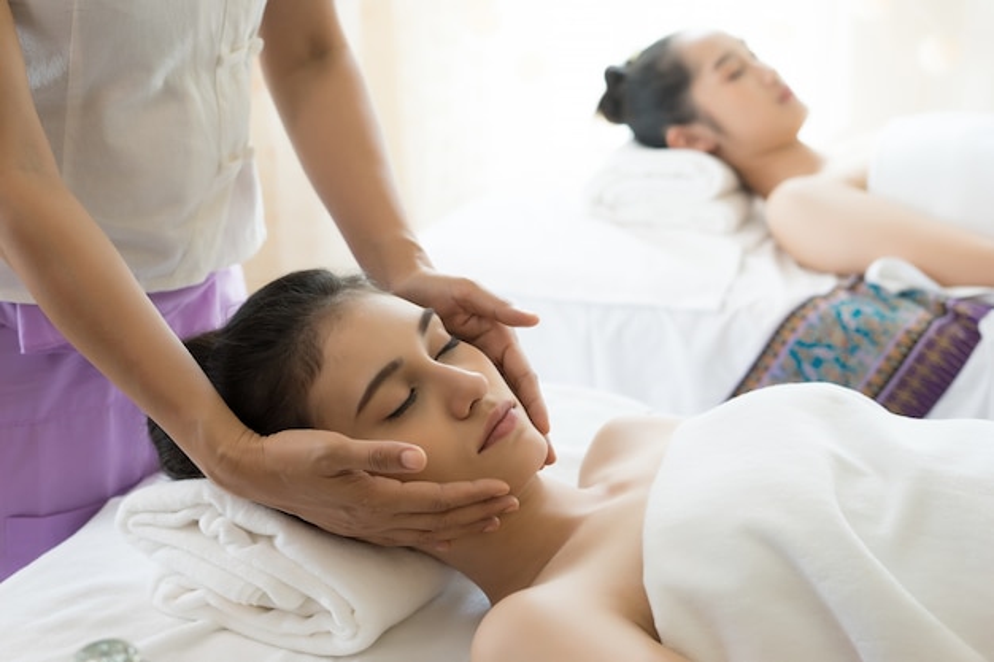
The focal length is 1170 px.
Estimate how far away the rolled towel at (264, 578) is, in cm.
126.6
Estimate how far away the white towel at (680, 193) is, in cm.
253.9
